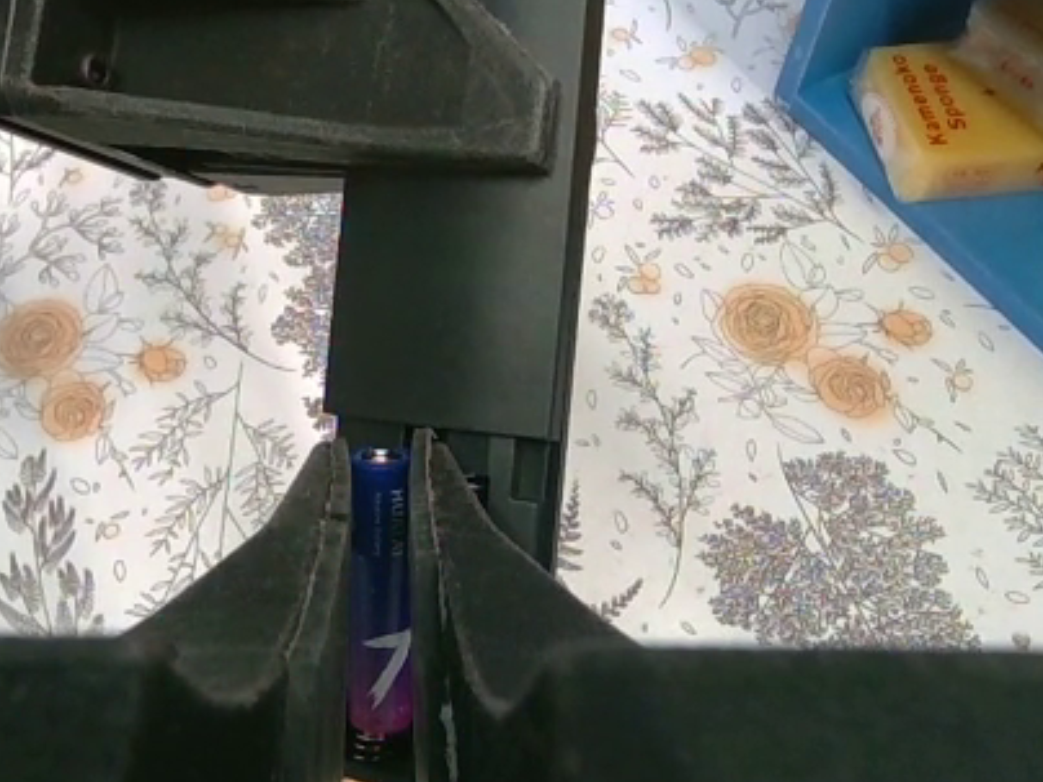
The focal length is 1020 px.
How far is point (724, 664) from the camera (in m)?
0.034
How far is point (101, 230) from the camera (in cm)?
45.8
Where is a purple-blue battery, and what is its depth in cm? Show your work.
Pixel: (378, 659)
Endpoints: (380, 450), (380, 741)
Size in the image = 741 - 450 = 291 px
Actual size ~ 4.0 cm
Depth = focal length * actual size / size in the image = 1020 * 4.0 / 291 = 14.0 cm
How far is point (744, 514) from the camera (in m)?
0.370
